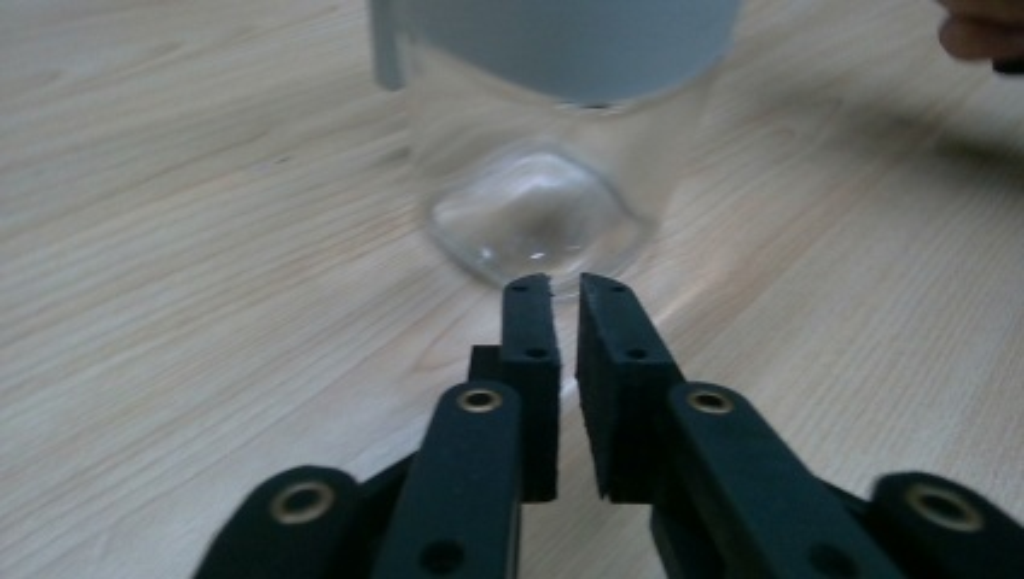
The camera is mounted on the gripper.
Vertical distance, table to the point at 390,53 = 1.4 in.
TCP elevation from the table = 1.4 in.
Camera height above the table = 4.8 in.
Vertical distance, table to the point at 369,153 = 0.0 in.
